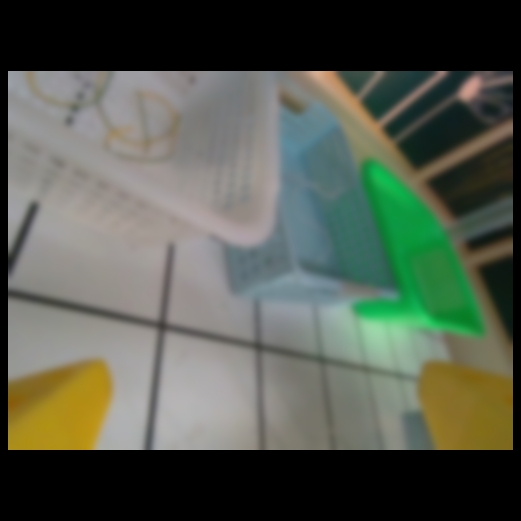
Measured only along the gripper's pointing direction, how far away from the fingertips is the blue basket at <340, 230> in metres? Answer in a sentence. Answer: The gripper's remaining advance to be level with the blue basket at <340, 230> is 0.351 m.
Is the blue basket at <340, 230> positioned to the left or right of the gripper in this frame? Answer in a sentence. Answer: Compared with the jaws, the blue basket at <340, 230> is off to the right.
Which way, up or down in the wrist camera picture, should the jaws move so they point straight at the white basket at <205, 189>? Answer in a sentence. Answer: The gripper, to aim squarely at the white basket at <205, 189>, must move in the image up.
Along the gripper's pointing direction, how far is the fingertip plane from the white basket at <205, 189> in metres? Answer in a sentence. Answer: The axial distance from the jaws to the white basket at <205, 189> is 0.182 m.
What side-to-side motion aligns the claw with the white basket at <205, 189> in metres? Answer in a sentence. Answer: Measured left/right from the fingertips, the white basket at <205, 189> sits 0.045 m left.
